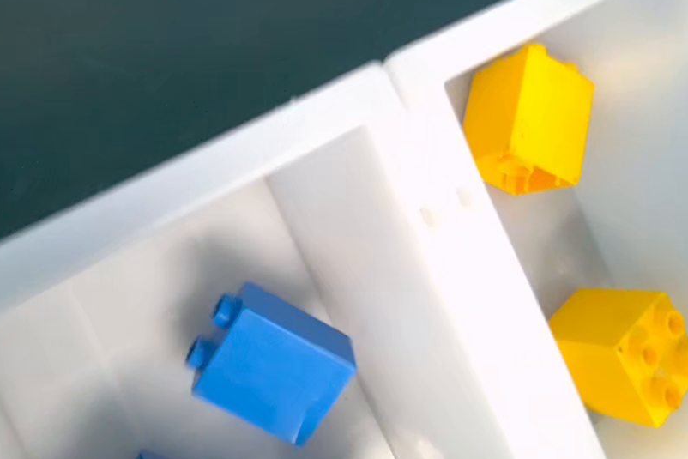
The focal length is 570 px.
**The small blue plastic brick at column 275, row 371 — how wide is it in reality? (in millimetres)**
Close to 41 mm.

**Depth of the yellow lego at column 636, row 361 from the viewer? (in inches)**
It's roughly 7.7 in from the lens.

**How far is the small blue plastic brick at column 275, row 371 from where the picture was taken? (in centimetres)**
Roughly 16.8 cm.

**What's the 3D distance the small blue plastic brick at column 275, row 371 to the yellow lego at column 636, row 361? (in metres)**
Just about 0.124 m.

